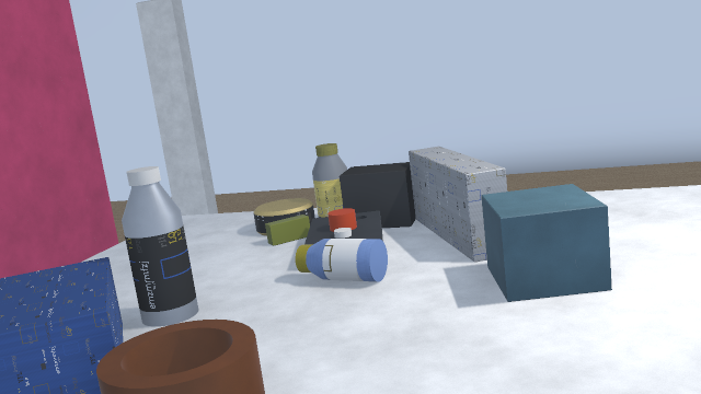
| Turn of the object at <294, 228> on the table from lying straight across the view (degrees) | 29 degrees |
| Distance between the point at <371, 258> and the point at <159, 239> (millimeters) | 207mm |
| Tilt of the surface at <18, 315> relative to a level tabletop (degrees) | 0 degrees |
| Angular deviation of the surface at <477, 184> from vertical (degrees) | 0 degrees |
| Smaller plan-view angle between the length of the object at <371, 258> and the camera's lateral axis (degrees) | 26 degrees |
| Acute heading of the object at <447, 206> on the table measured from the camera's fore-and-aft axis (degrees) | 10 degrees |
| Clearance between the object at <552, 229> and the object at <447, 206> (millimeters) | 24mm |
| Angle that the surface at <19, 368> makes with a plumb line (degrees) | 0 degrees |
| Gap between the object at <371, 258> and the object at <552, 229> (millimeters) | 102mm |
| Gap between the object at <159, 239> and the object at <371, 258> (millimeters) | 108mm |
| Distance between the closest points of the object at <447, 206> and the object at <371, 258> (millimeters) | 89mm |
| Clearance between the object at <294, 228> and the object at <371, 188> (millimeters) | 47mm |
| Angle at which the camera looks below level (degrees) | 12 degrees |
